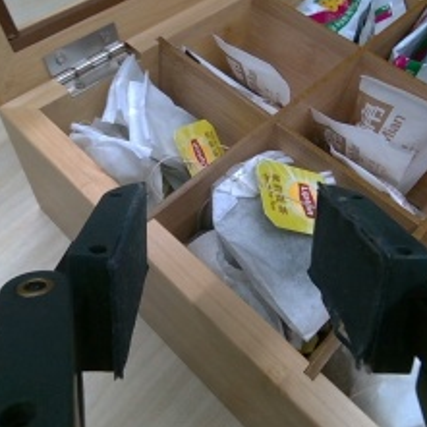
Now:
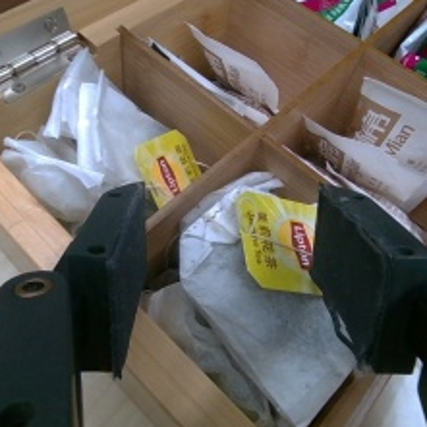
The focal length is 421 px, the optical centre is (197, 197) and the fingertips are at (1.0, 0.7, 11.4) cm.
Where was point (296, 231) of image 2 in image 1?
[302, 190]
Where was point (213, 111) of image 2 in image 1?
[235, 103]
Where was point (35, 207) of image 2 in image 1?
[100, 173]
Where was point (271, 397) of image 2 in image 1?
[284, 314]
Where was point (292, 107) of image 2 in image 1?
[300, 99]
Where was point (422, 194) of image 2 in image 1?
[415, 176]
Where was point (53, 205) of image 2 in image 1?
[111, 174]
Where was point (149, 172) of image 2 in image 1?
[185, 151]
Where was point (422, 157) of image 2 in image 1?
[413, 142]
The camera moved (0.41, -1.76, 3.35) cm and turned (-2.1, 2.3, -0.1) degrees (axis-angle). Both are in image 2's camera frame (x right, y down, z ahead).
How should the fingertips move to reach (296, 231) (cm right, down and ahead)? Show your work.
Match in image 1: (302, 190)
Lens distortion: small
Corrected for the turn = (302, 190) rotated by (2.1, -2.3, 0.1) degrees = (284, 175)
Shift in y = 175 - 231 = -56 px
Pixels from centre = 175 - 197 = -22 px
Depth = (focal length × move down - pixels from centre × move ahead) / shift = (421 × (-1.76) - (-22) × 3.35) / (-56) = (-740.96 - (-73.7)) / (-56) = -667.26 / (-56) = 11.9 cm
Right of the camera = (x - centre x) × depth / focal length = (296 - 197) × 11.9 / 421 = 2.8 cm
Down from the camera = (y - centre y) × depth / focal length = (231 - 197) × 11.9 / 421 = 1.0 cm
Offset = (right, down, depth) - fingertips = (2.8, 1.0, 11.9) - (1.0, 0.7, 11.4) = (1.8, 0.3, 0.5) cm
Between the fingers? yes
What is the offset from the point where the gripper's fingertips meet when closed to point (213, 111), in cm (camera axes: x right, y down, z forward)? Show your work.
Match in image 1: (235, 103)
Lens distortion: small
Corrected for the turn = (235, 103) rotated by (2.1, -2.3, 0.1) degrees = (218, 87)
Shift in y = 87 - 111 = -24 px
Pixels from centre = 87 - 197 = -110 px
Depth = (focal length × move down - pixels from centre × move ahead) / shift = (421 × (-1.76) - (-110) × 3.35) / (-24) = (-740.96 - (-368.5)) / (-24) = -372.46 / (-24) = 15.5 cm
Right of the camera = (x - centre x) × depth / focal length = (213 - 197) × 15.5 / 421 = 0.6 cm
Down from the camera = (y - centre y) × depth / focal length = (111 - 197) × 15.5 / 421 = -3.2 cm
Offset = (right, down, depth) - fingertips = (0.6, -3.2, 15.5) - (1.0, 0.7, 11.4) = (-0.4, -3.9, 4.1) cm
Between the fingers? no
